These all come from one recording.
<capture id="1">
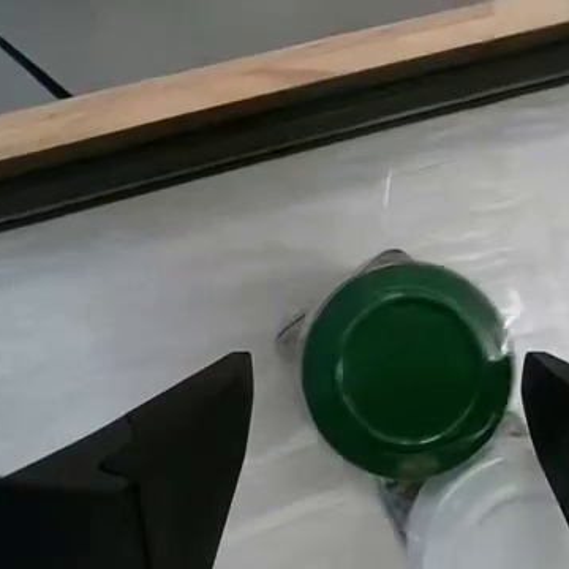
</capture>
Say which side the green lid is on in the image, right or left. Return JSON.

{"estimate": "right"}

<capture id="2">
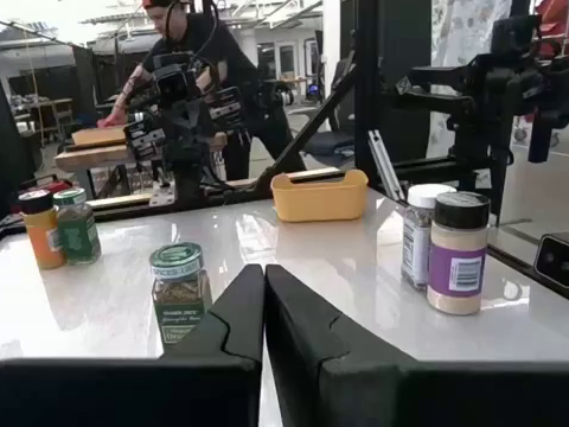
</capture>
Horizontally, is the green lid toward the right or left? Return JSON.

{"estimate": "left"}

